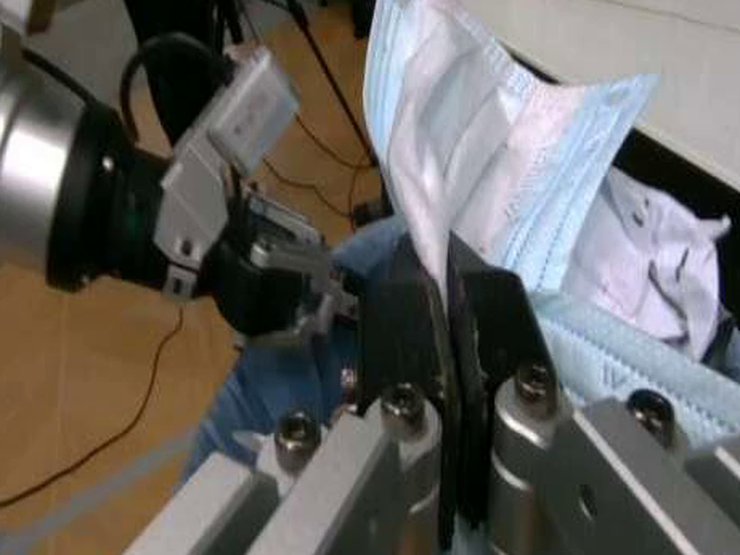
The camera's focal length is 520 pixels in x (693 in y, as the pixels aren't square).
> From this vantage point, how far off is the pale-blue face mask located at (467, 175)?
It's 15.8 centimeters away.
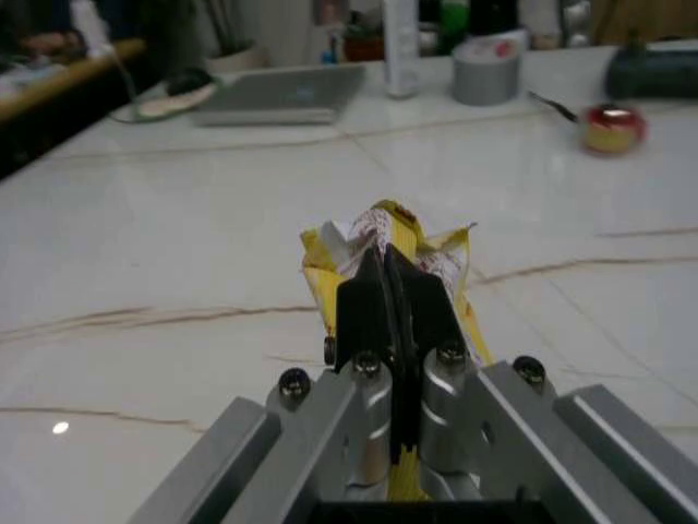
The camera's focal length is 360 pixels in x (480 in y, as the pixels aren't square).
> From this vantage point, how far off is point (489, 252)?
It's 33.6 centimeters away.
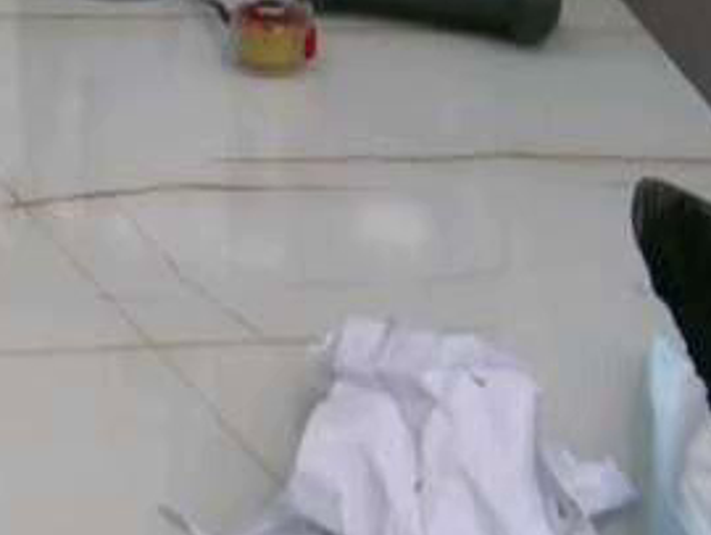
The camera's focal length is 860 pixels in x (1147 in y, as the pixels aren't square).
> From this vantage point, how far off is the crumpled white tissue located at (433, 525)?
It's 26.7 centimeters away.
